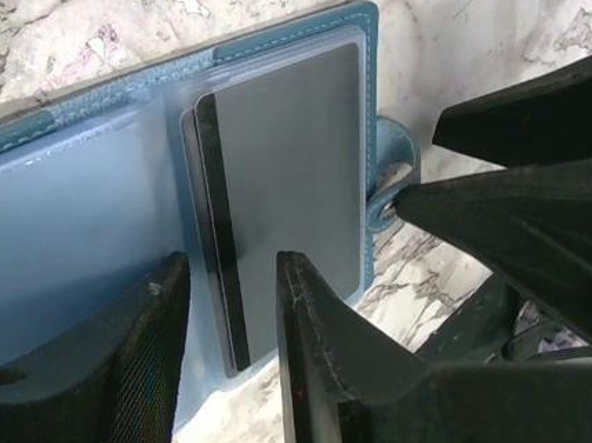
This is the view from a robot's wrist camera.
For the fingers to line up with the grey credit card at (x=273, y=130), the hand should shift 1.1 cm right.
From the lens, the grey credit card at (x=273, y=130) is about 15.3 cm away.
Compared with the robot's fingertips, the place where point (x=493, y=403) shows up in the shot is lower.
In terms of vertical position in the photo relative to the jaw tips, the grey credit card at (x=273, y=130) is further up.
